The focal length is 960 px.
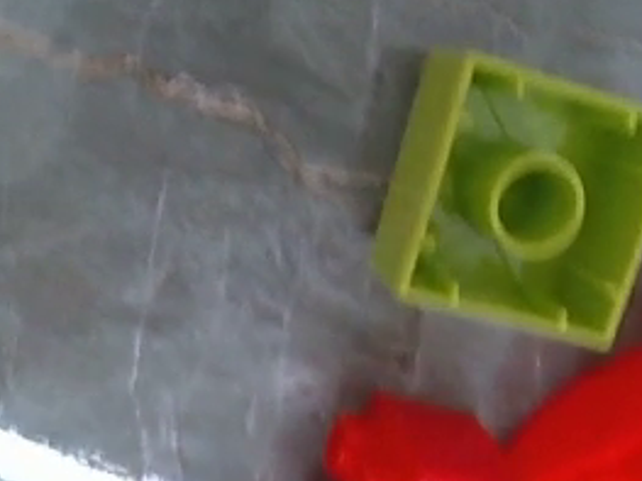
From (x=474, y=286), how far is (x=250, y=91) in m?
0.042

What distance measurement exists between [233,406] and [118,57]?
0.054m

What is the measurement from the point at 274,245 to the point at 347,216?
0.46 inches

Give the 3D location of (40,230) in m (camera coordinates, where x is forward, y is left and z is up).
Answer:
(0.139, 0.040, 0.001)

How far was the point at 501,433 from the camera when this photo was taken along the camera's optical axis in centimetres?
15.7

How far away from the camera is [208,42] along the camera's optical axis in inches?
5.41

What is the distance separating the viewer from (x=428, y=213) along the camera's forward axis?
0.123 m

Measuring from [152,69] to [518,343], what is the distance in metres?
0.070

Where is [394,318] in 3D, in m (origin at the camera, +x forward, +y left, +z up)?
(0.150, -0.012, -0.012)

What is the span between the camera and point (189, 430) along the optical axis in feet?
0.488

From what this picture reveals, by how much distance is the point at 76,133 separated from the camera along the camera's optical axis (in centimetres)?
13.7

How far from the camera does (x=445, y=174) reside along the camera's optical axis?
0.439 feet

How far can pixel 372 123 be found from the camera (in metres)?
0.143

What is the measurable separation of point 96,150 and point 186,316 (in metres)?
0.027

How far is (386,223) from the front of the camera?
0.139 m

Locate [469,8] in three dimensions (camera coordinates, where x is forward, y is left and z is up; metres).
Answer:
(0.142, -0.021, 0.033)

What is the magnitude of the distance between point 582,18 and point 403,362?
2.29 inches

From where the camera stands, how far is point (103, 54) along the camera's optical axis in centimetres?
13.6
